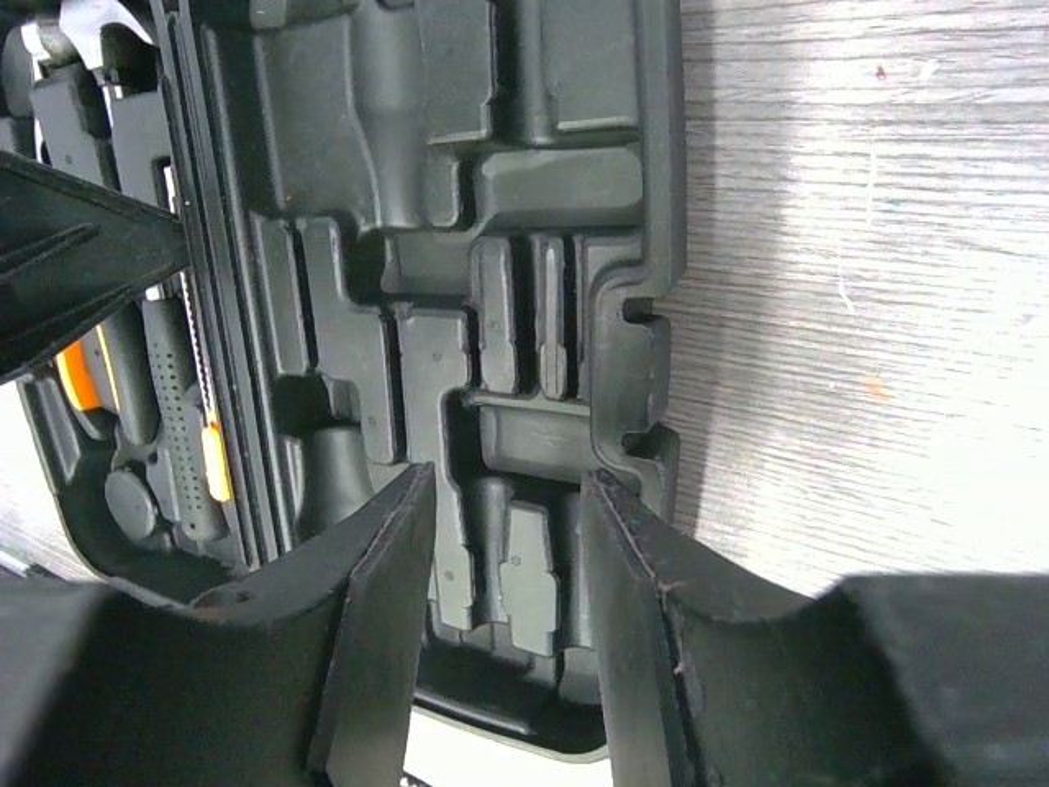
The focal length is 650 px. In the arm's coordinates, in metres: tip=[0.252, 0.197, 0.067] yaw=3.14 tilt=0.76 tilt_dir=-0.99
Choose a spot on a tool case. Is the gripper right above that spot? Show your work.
Tool case: pixel (423, 192)
Spot straight below the gripper: (581, 426)
Offset right in the image ≈ -0.048 m
Offset up in the image ≈ 0.066 m
Image right, in the arm's axes = (cos(yaw), sin(yaw)) = (cos(3.14), sin(3.14)) = (-1.000, 0.002)
Image up, in the arm's axes = (-sin(yaw), cos(yaw)) = (-0.002, -1.000)
Move = offset right × image right + offset up × image up = -0.048 × (-1.000, 0.002) + 0.066 × (-0.002, -1.000) = (0.048, -0.066) m
New position = tip + move = (0.252, 0.197) + (0.048, -0.066) = (0.300, 0.131) m
Length of the move = √(0.048² + (-0.066)²) = 0.082 m
Lined up (within 0.02 m)? 0.082 ≥ 0.02, so no
